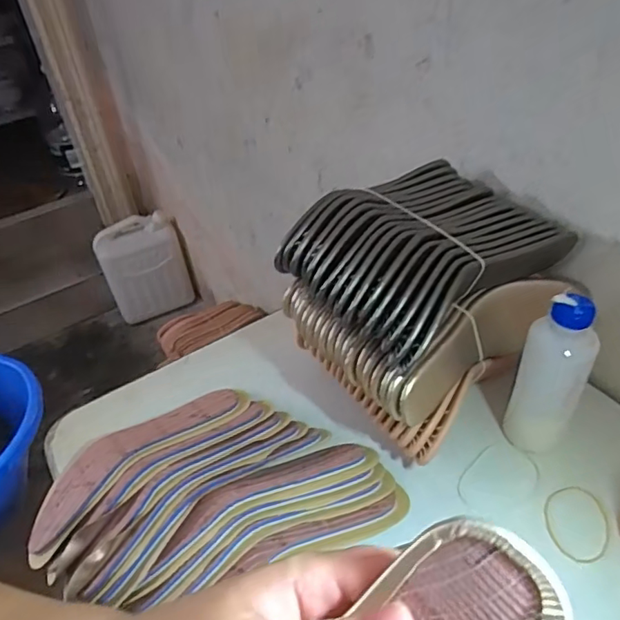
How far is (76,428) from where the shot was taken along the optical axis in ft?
2.004

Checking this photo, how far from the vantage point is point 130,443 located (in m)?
0.537

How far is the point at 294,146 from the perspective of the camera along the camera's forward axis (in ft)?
3.065

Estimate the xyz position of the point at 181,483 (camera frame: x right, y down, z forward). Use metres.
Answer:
(-0.115, 0.156, 0.484)

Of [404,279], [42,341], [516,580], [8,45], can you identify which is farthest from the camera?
[8,45]

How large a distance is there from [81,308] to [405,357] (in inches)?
71.03

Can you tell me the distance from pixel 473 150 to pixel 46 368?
1.603 m

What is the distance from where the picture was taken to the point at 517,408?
51.4cm

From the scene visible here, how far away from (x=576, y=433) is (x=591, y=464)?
3.3cm

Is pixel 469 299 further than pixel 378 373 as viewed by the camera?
Yes

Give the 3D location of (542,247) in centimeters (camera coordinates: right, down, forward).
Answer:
(21.2, -5.7, 49.1)

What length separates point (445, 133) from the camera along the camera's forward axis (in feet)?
2.031

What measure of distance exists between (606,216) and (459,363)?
0.188 m

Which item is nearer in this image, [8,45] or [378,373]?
[378,373]

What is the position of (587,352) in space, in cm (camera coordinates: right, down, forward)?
(22.9, 3.5, 44.4)

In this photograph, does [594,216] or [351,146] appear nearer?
[594,216]

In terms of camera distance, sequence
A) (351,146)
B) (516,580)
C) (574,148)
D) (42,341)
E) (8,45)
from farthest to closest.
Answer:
1. (8,45)
2. (42,341)
3. (351,146)
4. (574,148)
5. (516,580)

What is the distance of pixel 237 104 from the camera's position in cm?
104.4

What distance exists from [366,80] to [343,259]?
35.3 centimetres

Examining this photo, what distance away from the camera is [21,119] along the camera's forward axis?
2.443 metres

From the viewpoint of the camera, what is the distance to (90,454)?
545 millimetres

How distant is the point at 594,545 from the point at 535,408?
0.399ft

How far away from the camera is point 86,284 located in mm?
1898
